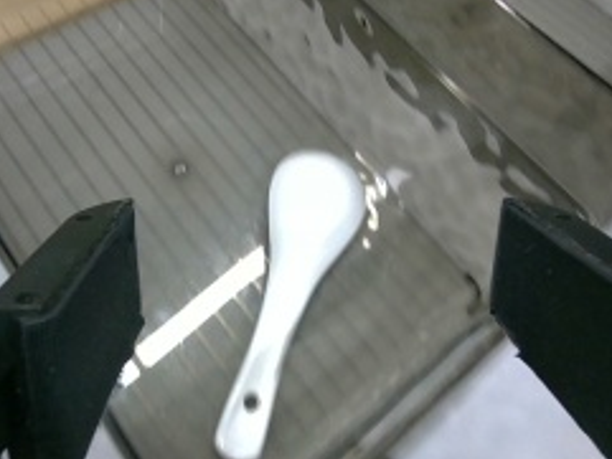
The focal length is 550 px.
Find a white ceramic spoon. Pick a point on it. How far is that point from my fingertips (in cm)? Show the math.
Where the fingertips would meet: at (321, 232), depth ≈ 11.4 cm
White ceramic spoon: at (295, 277), depth ≈ 22.1 cm
Forward = object depth − fingertip depth = 22.1 − 11.4 = 10.7 cm
Right of the fingertips ≈ -0.1 cm
Down from the fingertips ≈ 2.5 cm
Total distance = √(forward² + right² + down²) = √(10.7² + (-0.1)² + 2.5²) = 11.0 cm
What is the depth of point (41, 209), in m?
0.231
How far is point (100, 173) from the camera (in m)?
0.242
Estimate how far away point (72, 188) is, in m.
0.237
